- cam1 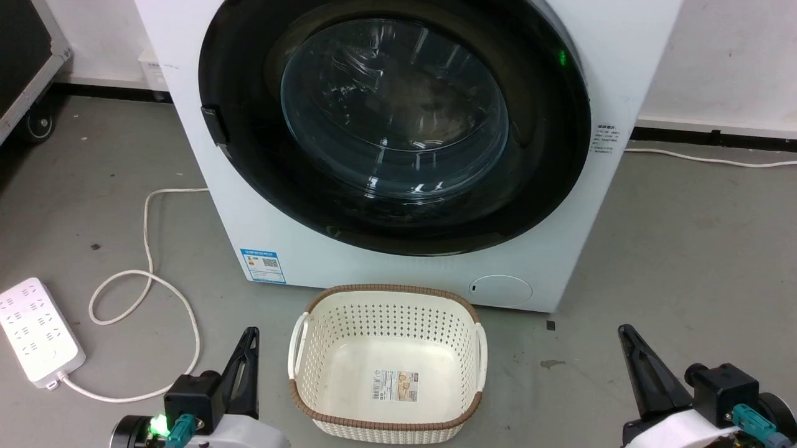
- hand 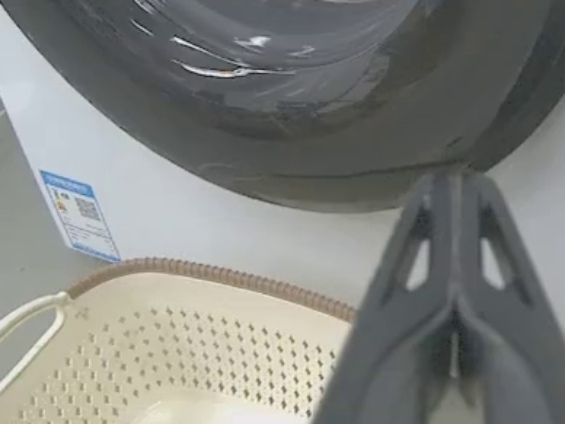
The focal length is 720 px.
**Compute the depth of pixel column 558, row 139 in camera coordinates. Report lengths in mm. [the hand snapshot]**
Around 426 millimeters

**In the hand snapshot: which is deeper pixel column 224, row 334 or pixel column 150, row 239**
Pixel column 150, row 239

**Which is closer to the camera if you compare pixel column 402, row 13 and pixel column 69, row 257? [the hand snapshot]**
Pixel column 402, row 13

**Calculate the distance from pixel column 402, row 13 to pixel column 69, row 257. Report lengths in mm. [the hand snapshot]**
Around 579 millimeters

